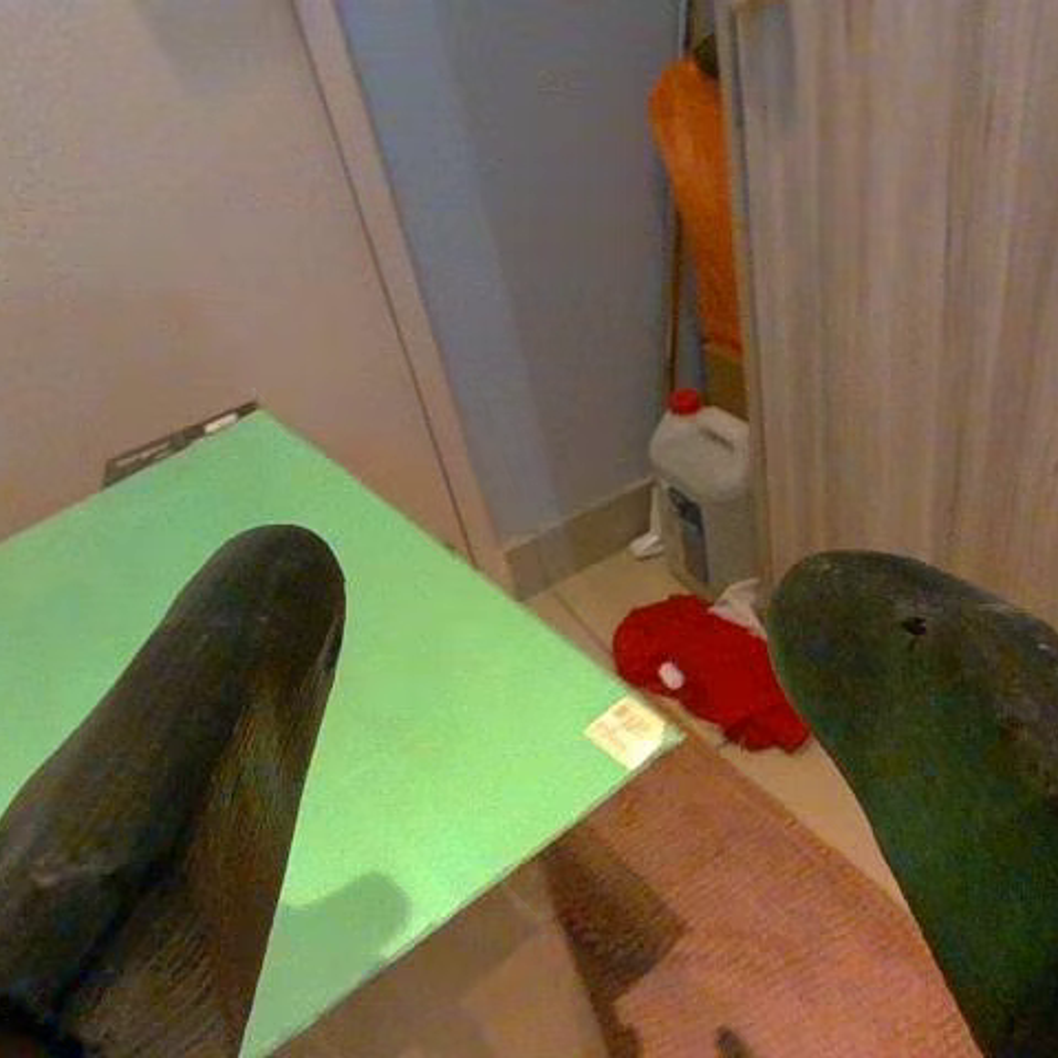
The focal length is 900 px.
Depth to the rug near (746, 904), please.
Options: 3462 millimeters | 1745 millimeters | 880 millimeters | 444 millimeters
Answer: 880 millimeters
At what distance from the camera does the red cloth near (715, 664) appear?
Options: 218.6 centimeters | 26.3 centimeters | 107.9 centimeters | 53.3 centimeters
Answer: 107.9 centimeters
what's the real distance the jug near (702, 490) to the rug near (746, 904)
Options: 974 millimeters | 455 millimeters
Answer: 455 millimeters
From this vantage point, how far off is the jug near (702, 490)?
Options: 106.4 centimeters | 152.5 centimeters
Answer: 106.4 centimeters
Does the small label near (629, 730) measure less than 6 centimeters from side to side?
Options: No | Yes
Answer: Yes
